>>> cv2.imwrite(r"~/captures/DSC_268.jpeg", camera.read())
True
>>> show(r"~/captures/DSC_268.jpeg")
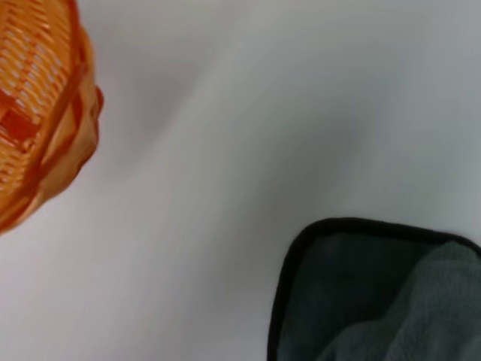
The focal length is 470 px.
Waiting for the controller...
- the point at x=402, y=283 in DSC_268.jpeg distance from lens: 0.249 m
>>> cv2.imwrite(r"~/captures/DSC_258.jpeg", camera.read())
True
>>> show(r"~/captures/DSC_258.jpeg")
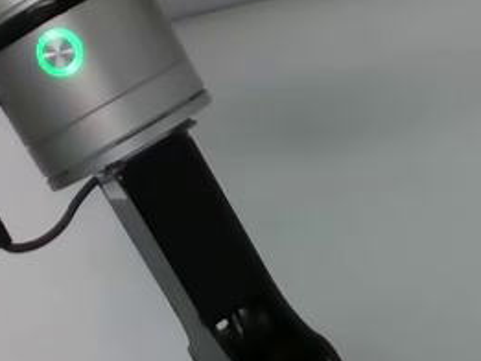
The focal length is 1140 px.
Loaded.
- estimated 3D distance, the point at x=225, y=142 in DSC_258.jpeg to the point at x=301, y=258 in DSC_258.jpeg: 0.083 m
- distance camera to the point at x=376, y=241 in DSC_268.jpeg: 0.254 m
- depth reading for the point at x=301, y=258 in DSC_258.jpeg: 0.498 m
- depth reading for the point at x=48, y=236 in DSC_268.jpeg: 0.285 m
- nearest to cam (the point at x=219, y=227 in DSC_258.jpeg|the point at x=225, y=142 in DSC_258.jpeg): the point at x=219, y=227 in DSC_258.jpeg
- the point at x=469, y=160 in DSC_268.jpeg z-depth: 0.260 m
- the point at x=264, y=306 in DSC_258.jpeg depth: 0.283 m
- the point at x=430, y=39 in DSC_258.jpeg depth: 0.594 m
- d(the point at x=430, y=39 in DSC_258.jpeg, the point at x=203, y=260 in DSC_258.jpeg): 0.344 m
